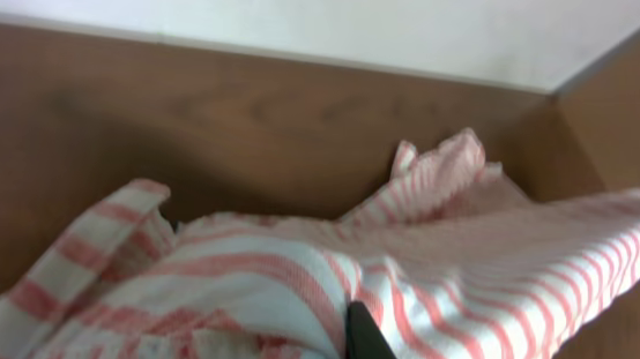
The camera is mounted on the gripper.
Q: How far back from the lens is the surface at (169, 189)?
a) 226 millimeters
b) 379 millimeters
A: b)
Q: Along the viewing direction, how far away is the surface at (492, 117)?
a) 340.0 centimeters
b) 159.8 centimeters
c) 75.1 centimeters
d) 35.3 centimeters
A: c)
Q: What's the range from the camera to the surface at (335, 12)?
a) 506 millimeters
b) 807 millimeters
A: a)
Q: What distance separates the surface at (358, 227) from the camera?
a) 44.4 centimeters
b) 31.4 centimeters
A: a)
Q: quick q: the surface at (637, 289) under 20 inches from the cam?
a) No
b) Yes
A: a)
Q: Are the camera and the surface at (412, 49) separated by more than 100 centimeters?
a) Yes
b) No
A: b)
